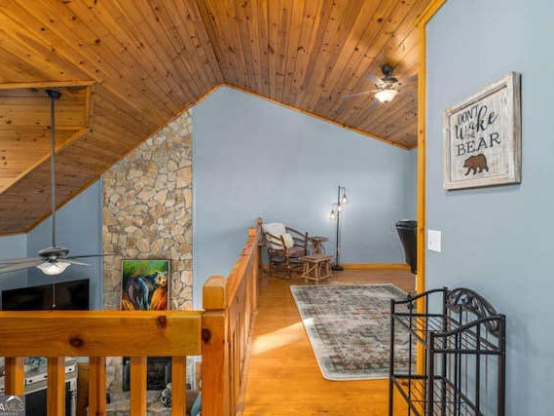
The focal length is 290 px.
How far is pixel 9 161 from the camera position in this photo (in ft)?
12.4

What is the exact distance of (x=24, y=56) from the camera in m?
2.54

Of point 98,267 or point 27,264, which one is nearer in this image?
point 27,264

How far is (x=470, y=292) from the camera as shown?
1.47m

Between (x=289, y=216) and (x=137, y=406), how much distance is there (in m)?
4.80

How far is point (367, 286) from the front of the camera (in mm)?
4375

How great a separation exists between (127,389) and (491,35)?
6.66m

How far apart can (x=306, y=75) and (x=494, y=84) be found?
10.2 feet

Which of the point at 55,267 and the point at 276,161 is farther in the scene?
the point at 276,161

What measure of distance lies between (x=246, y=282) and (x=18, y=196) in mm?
4217

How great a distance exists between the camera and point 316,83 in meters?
4.24

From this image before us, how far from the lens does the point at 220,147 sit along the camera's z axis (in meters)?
5.71

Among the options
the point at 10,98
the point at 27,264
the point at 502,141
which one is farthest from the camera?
the point at 10,98

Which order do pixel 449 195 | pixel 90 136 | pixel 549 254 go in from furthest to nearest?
pixel 90 136
pixel 449 195
pixel 549 254

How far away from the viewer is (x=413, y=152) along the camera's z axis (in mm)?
5706

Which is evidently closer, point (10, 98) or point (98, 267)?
point (10, 98)

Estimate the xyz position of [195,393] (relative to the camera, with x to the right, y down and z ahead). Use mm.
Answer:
(-1208, 2733, 4299)

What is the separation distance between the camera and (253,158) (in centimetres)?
571

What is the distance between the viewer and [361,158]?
578 centimetres

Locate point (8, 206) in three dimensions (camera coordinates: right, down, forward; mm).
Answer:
(-4082, -30, 4396)

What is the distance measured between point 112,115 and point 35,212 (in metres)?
2.60

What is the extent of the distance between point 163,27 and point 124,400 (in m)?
5.61

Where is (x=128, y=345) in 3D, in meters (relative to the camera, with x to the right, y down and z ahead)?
(-0.49, 0.45, 0.95)
